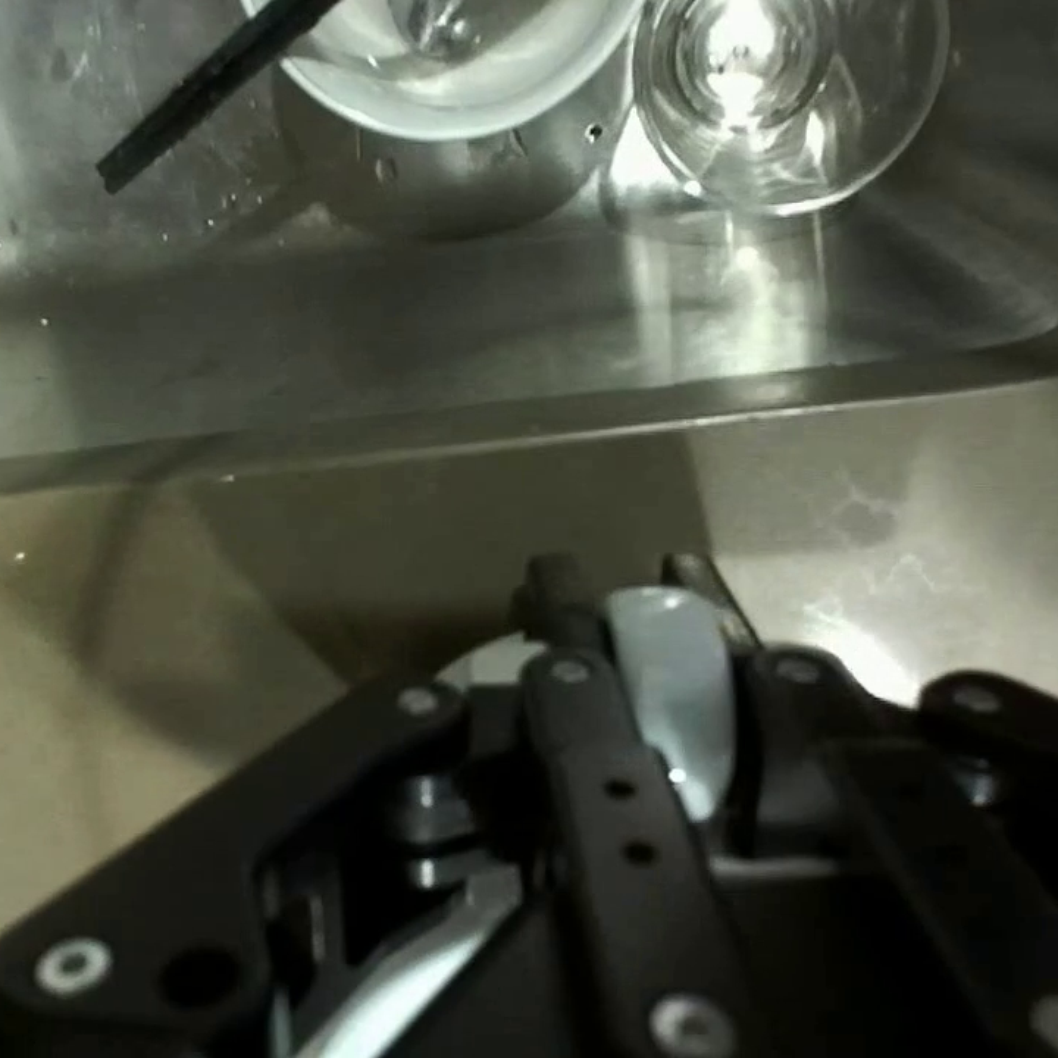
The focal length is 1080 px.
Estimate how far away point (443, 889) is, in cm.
12.3
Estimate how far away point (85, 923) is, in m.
0.088
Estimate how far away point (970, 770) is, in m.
0.115
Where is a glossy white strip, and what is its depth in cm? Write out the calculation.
Location: (682, 707)
Endpoints: (658, 587), (708, 822)
Apparent size = sqrt((708 - 658)^2 + (822 - 587)^2) = 240 px
True size: about 3.2 cm
Depth = focal length * true size / apparent size = 1080 * 3.2 / 240 = 14.4 cm
